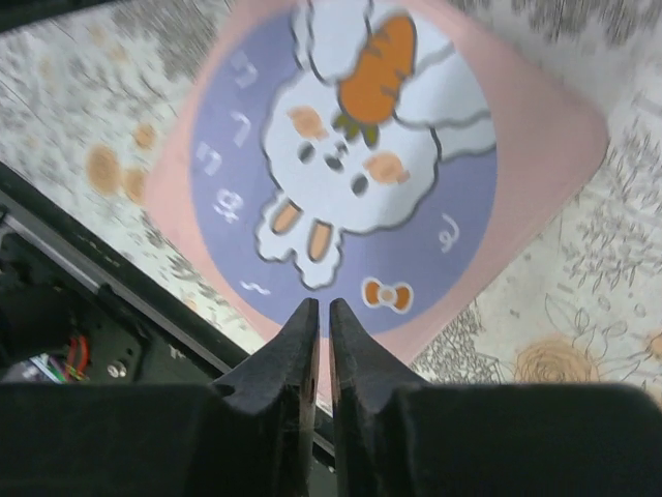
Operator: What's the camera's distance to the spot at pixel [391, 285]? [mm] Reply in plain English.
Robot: In camera coordinates, the spot at pixel [391, 285] has a depth of 210 mm.
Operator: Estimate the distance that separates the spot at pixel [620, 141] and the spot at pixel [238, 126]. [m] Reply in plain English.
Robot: The real-world distance between the spot at pixel [620, 141] and the spot at pixel [238, 126] is approximately 0.188 m.
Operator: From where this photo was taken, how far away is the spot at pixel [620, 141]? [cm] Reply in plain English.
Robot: The distance between the lens and the spot at pixel [620, 141] is 21.4 cm.
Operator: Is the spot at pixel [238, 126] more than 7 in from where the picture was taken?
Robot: Yes
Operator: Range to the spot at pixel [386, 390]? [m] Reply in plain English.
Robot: The range from the camera to the spot at pixel [386, 390] is 0.075 m.
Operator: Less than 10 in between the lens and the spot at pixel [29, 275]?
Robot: No
